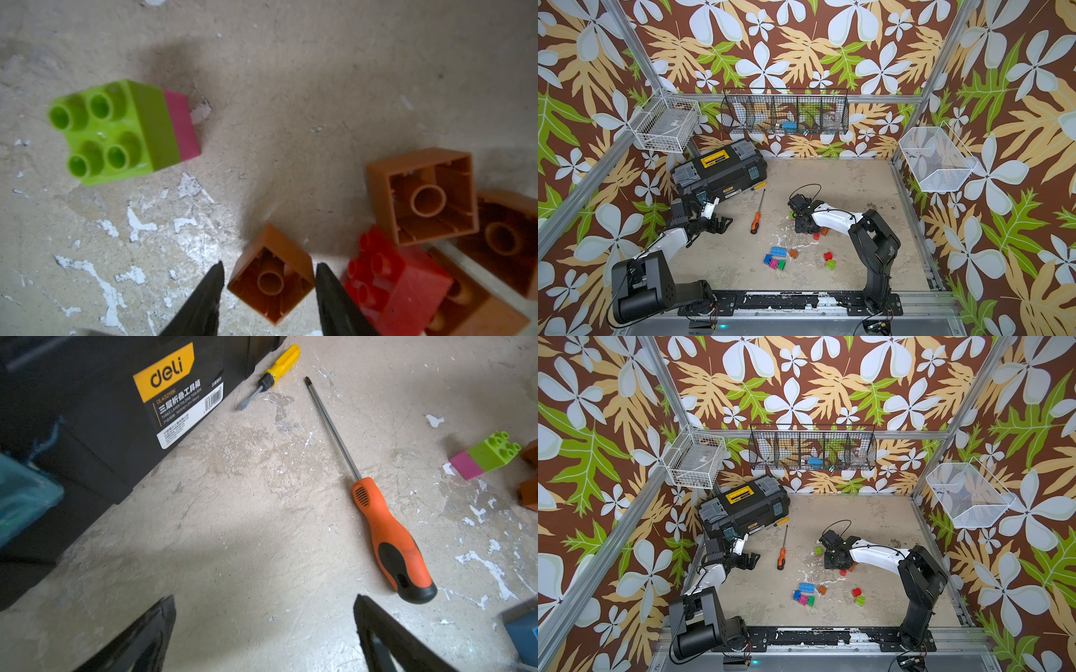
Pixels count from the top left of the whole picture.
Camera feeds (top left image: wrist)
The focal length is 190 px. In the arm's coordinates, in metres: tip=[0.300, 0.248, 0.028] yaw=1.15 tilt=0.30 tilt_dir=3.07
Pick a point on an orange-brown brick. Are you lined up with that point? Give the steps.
Orange-brown brick: at (270, 279)
Going straight down, the gripper lands at: (269, 274)
Offset right in the picture ≈ 0.001 m
Offset up in the picture ≈ -0.003 m
Picture right, in the arm's axes = (cos(yaw), sin(yaw)) = (cos(1.15), sin(1.15)) = (0.408, 0.913)
Picture up, in the arm's axes = (-sin(yaw), cos(yaw)) = (-0.913, 0.408)
Move = offset right · picture right + offset up · picture up = 0.001 · (0.408, 0.913) + (-0.003) · (-0.913, 0.408) = (0.003, 0.000) m
New position = tip + move = (0.300, 0.248) + (0.003, 0.000) = (0.303, 0.248) m
Distance to move = √(0.003² + 0.000²) = 0.003 m
Lined up (within 0.02 m)? 0.003 < 0.02, so yes
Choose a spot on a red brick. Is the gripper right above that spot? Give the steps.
Red brick: at (396, 282)
Going straight down, the gripper lands at: (269, 274)
Offset right in the picture ≈ 0.053 m
Offset up in the picture ≈ 0.011 m (measured parallel to the ground, though from here the point appears below the landing spot)
Picture right, in the arm's axes = (cos(yaw), sin(yaw)) = (cos(1.15), sin(1.15)) = (0.408, 0.913)
Picture up, in the arm's axes = (-sin(yaw), cos(yaw)) = (-0.913, 0.408)
Move = offset right · picture right + offset up · picture up = 0.053 · (0.408, 0.913) + 0.011 · (-0.913, 0.408) = (0.012, 0.053) m
New position = tip + move = (0.300, 0.248) + (0.012, 0.053) = (0.312, 0.301) m
Distance to move = √(0.012² + 0.053²) = 0.054 m
Lined up (within 0.02 m)? 0.054 ≥ 0.02, so no
